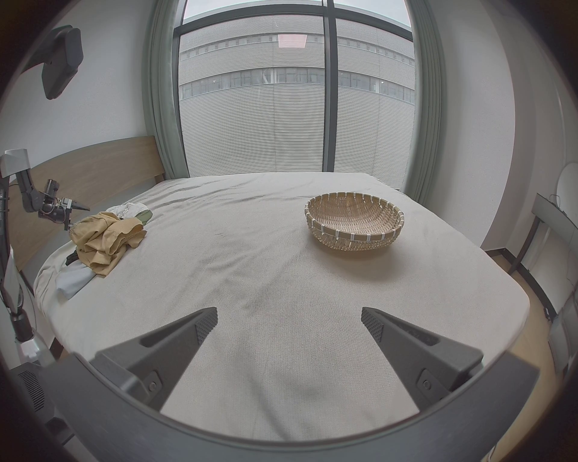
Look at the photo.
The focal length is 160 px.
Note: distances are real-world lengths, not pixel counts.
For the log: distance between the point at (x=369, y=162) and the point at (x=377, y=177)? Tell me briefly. Around 0.190 metres.
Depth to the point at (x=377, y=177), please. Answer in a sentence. I'd say 1.382 metres.
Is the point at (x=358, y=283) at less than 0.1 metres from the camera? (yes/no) No
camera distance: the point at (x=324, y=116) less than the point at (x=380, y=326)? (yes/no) No
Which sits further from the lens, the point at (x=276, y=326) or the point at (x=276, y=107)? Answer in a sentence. The point at (x=276, y=107) lies farther out.
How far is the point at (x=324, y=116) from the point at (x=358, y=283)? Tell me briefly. Somewhere around 1.461 metres.
